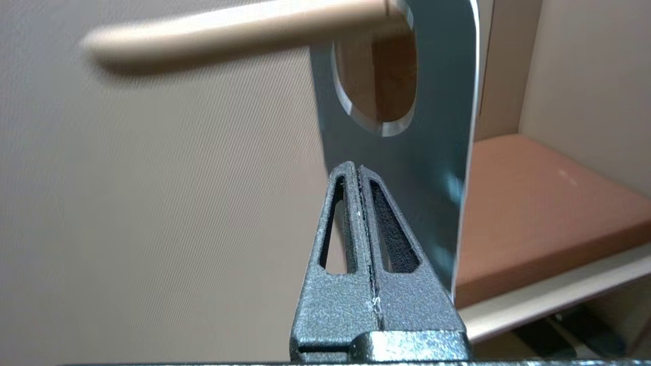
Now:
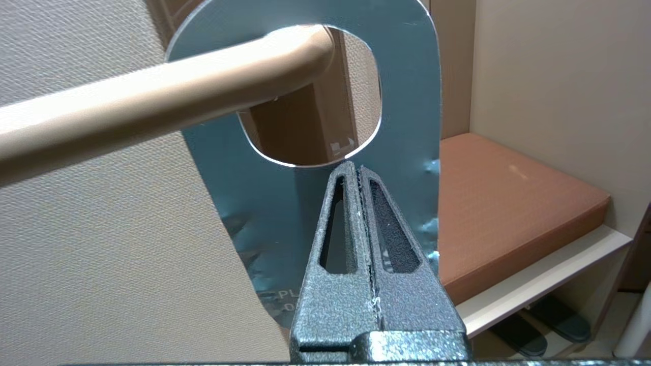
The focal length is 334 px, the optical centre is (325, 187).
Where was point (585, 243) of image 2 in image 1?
[632, 256]
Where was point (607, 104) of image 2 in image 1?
out of view
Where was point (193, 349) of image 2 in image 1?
[265, 276]
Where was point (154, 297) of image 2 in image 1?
[244, 219]
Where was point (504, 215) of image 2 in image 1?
[548, 217]
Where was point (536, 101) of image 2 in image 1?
[596, 105]
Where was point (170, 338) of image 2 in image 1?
[249, 261]
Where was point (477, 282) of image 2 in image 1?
[512, 278]
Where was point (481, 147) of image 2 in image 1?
[529, 149]
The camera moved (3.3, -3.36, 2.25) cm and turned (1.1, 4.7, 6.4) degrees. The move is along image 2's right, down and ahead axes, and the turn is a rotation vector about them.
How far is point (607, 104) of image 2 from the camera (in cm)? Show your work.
Match in image 1: out of view, so can't triangulate
Estimated depth ~ 67.0 cm
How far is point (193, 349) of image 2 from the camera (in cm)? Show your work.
Match in image 1: (265, 276)
Lens distortion: small
With the camera's turn undone = (265, 276) rotated by (-1.1, -4.7, -6.4) degrees = (247, 292)
Disparity in y = 292 - 349 = -57 px
Pixels from centre = 292 - 187 = 105 px
Depth = (focal length * move down - pixels from centre * move ahead) / disparity = (334 * (-3.36) - 105 * 2.25) / (-57) = (-1122.24 - 236.25) / (-57) = -1358.49 / (-57) = 23.8 cm
